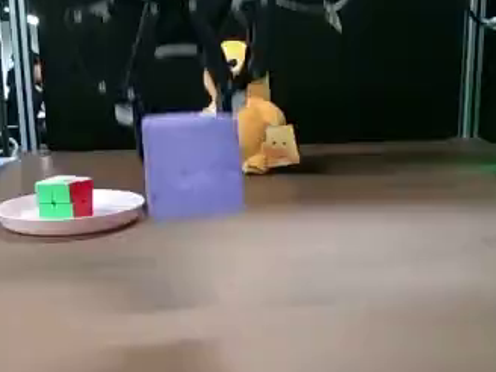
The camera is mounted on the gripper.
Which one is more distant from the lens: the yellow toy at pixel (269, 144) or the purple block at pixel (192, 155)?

The yellow toy is the farther one.

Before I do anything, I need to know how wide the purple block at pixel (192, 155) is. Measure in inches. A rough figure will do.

Approximately 2 inches.

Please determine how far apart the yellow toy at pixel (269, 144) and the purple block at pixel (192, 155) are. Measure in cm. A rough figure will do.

71 centimetres

